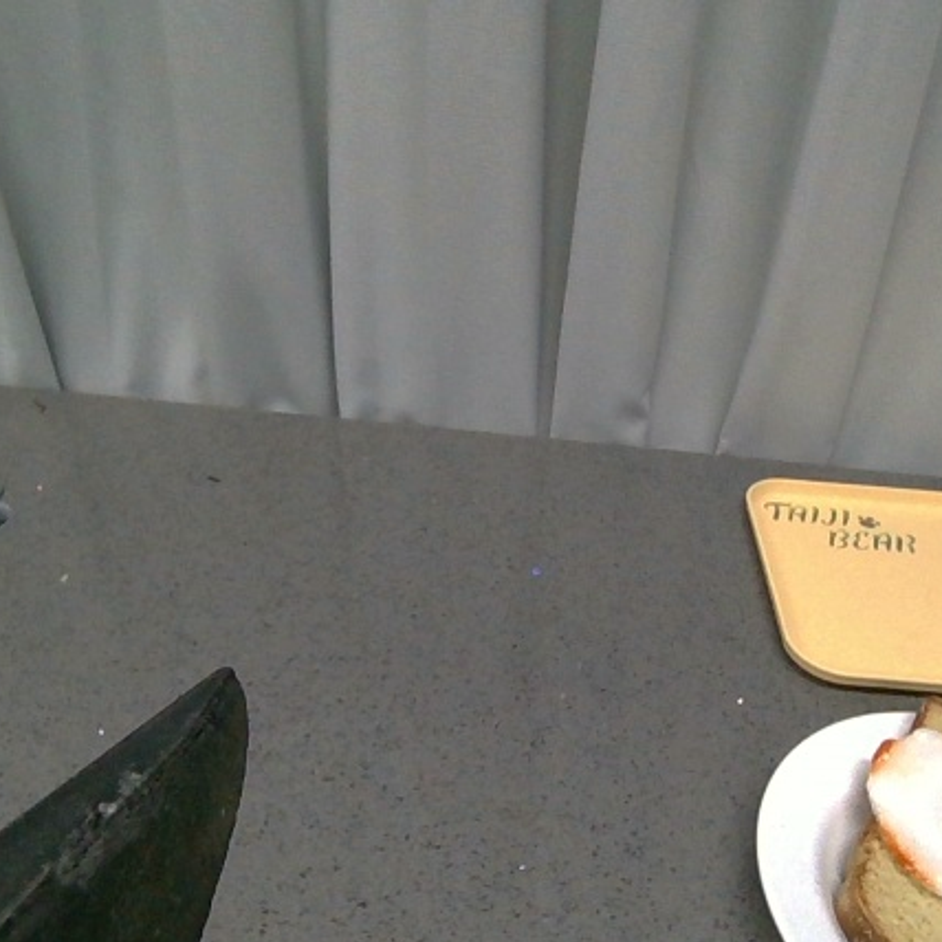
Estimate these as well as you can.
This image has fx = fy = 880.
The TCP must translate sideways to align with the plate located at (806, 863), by 11.1cm right.
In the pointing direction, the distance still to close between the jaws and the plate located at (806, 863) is 17.8cm.
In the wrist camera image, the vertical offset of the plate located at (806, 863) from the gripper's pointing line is 24.2cm down.
